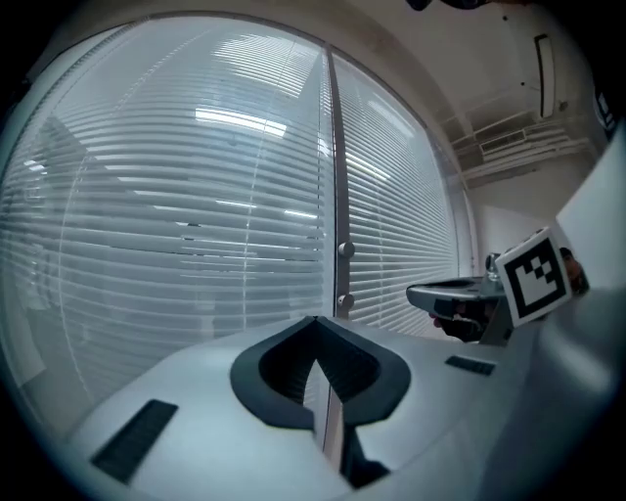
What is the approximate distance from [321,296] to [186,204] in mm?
286

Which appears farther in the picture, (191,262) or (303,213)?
(303,213)

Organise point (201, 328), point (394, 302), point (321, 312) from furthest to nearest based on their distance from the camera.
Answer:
point (394, 302) → point (321, 312) → point (201, 328)

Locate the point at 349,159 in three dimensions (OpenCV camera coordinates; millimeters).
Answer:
(92, -237, 345)

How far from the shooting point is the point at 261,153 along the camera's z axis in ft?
0.805

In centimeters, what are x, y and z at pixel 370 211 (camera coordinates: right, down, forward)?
(14.4, -9.8, 36.1)

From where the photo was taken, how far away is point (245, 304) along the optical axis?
218 mm

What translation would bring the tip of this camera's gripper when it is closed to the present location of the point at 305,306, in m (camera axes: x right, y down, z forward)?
(-0.024, 0.053, 0.153)

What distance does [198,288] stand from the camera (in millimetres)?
187

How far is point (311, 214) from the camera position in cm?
28.5

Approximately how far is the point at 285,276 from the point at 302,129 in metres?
0.329

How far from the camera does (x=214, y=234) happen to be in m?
0.205

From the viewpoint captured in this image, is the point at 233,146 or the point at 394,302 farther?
the point at 394,302

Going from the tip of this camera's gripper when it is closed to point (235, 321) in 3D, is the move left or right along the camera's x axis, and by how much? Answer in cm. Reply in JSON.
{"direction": "left", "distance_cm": 13.5}

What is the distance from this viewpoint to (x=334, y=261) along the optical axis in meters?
0.281

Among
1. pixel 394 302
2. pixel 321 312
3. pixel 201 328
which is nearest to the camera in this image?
pixel 201 328

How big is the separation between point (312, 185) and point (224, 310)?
282 millimetres

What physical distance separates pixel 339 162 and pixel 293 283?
283 millimetres

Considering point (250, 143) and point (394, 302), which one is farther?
point (394, 302)

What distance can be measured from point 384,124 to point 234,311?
788mm

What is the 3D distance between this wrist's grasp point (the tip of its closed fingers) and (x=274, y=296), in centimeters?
15.3

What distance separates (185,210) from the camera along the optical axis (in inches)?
7.23

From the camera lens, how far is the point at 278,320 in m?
0.239

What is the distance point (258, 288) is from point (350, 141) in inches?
17.10

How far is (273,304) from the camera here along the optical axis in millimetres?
238

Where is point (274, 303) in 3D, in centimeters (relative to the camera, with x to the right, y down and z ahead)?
(-6.8, 9.3, 23.9)

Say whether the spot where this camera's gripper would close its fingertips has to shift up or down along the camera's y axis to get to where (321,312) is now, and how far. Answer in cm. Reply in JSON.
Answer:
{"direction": "down", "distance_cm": 6.9}
